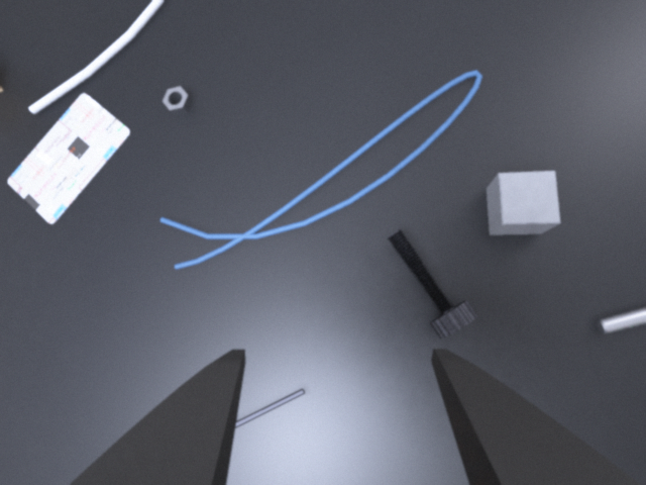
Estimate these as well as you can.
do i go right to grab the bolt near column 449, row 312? Yes
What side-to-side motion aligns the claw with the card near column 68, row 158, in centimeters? Left by 18.2 centimeters
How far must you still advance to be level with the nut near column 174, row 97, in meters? 0.215 meters
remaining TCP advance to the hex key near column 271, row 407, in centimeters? 8.0 centimeters
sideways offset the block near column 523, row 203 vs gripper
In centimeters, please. Right by 10.4 centimeters
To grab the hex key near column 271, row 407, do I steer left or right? Left
